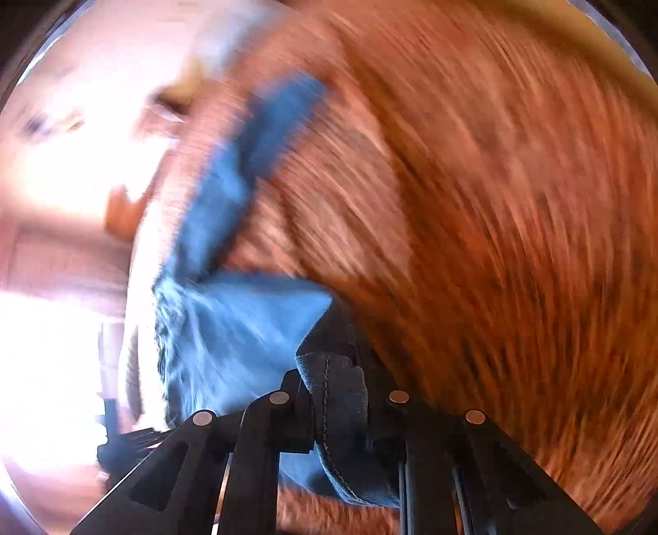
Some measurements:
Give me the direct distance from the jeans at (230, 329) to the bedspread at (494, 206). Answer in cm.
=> Approx. 26.4cm.
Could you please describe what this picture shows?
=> A dark two-fingered gripper is holding a piece of blue, denim-like fabric above a furry, reddish-brown covering, with a bright area on the left.
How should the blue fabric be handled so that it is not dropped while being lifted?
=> Keep the jaws firmly closed on a thick fold and lift it slowly.
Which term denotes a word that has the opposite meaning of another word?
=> An antonym
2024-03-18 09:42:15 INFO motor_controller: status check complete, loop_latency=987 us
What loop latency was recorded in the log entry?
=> 987 us
